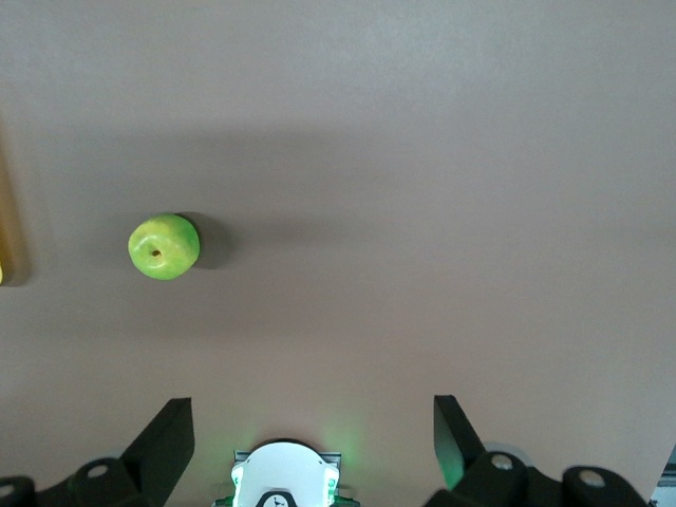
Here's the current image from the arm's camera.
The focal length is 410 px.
Seen from the camera, the spot at pixel x=336, y=459 lies at a depth of 0.72 metres.
Comparing the apple at x=164, y=246 and the spot at pixel x=440, y=304, the smaller distance from the camera belongs to the apple at x=164, y=246.
Of the spot at pixel x=408, y=380 and the spot at pixel x=150, y=88, the camera is closer to the spot at pixel x=150, y=88.
The segment joining the spot at pixel x=148, y=192 and the apple at x=164, y=246 has a length of 0.09 metres.
The spot at pixel x=390, y=41 has a depth from the camera of 0.46 metres.
The distance between the lens and the spot at pixel x=148, y=192 is 0.53 metres.
The Euclidean distance from the spot at pixel x=150, y=88 to the spot at pixel x=541, y=276 measures 0.57 metres.
Measured from the camera, the spot at pixel x=541, y=276 is 0.58 metres away.
